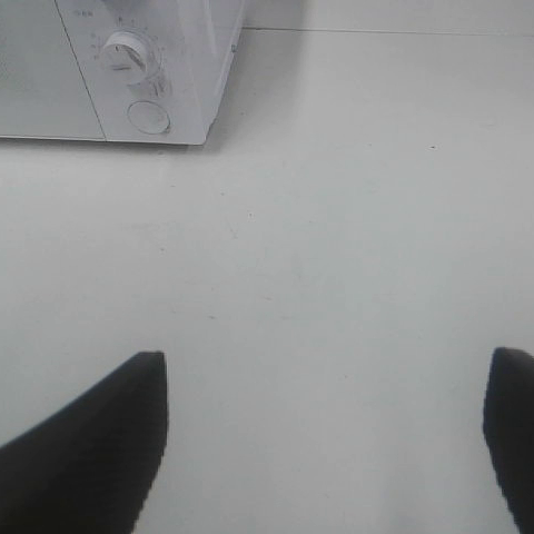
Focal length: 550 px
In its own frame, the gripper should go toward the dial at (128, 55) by 14.6 cm left and 5.6 cm up.
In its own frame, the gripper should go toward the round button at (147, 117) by 15.2 cm left and 0.2 cm up.
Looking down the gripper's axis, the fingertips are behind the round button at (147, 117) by 40.9 cm.
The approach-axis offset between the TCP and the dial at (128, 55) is 36.0 cm.
